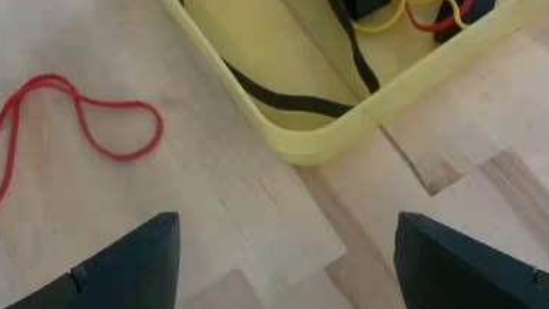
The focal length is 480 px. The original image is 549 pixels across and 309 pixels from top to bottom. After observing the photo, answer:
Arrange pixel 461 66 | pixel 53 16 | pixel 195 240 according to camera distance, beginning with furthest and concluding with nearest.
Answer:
pixel 53 16
pixel 461 66
pixel 195 240

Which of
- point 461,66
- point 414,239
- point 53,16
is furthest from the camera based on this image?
point 53,16

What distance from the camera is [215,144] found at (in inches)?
8.93

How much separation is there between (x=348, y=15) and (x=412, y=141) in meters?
0.07

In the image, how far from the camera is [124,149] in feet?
0.75

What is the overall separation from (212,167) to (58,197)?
0.248 ft

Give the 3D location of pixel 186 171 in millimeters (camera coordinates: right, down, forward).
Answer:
(-42, 8, 223)

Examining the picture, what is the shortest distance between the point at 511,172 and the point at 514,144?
1.3 cm

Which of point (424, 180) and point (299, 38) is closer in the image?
point (424, 180)

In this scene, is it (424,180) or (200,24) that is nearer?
(424,180)

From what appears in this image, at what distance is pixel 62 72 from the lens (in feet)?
0.80

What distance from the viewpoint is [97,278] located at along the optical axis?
0.07m

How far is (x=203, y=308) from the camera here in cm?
20.3

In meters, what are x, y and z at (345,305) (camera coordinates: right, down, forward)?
(0.029, 0.063, 0.200)

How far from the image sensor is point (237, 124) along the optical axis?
23.0 cm

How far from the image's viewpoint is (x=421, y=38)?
0.777ft

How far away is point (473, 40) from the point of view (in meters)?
0.19

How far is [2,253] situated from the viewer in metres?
0.21

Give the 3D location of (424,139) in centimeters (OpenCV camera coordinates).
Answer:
(6.8, -0.7, 22.2)

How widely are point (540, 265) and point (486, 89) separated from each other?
0.08 m

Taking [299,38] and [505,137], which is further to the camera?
[299,38]

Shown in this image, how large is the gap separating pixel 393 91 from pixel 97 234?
0.471 ft

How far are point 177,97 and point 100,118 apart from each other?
40mm
